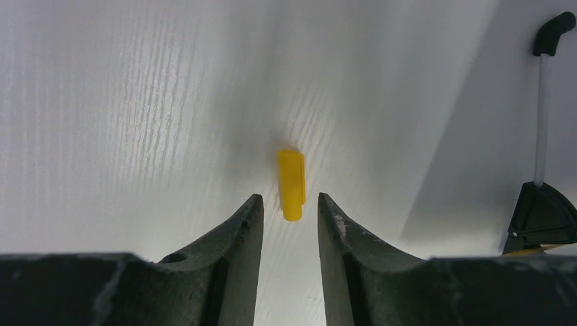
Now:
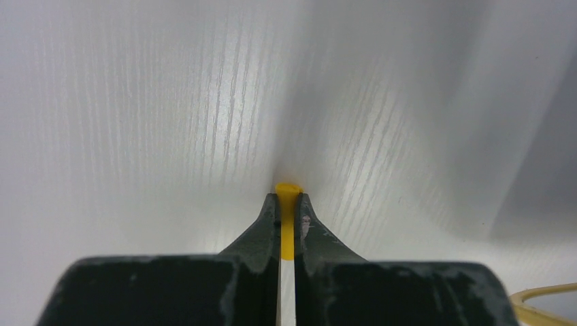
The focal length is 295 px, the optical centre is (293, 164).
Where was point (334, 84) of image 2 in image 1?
[286, 111]
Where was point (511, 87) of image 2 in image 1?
[418, 122]
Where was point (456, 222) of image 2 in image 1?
[377, 225]
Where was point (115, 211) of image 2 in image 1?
[58, 224]
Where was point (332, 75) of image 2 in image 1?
[285, 103]
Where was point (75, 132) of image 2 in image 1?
[17, 142]
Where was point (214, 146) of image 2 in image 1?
[173, 160]
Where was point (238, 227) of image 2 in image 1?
[192, 235]
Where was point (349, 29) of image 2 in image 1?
[300, 67]
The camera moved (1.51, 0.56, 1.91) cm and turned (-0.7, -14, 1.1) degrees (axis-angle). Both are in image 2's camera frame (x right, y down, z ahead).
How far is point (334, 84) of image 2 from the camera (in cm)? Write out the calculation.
In image 1: (286, 111)
Lens distortion: small
Corrected for the turn = (286, 111) rotated by (0.7, 14, -1.1) degrees = (358, 105)
Disparity in x = 358 - 334 = 24 px
Pixels from centre = 358 - 293 = 65 px
Depth = (focal length × move right - pixels from centre × move ahead) / disparity = (295 × 1.51 - 65 × 1.91) / 24 = (445.45 - 124.15) / 24 = 321.3 / 24 = 13.4 cm
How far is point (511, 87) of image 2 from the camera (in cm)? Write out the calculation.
In image 1: (418, 122)
Lens distortion: small
Corrected for the turn = (418, 122) rotated by (0.7, 14, -1.1) degrees = (514, 108)
Disparity in y = 108 - 87 = 21 px
Pixels from centre = 108 - 164 = -56 px
Depth = (focal length × move down - pixels from centre × move ahead) / disparity = (295 × 0.56 - (-56) × 1.91) / 21 = (165.2 - (-106.96)) / 21 = 272.16 / 21 = 13.0 cm
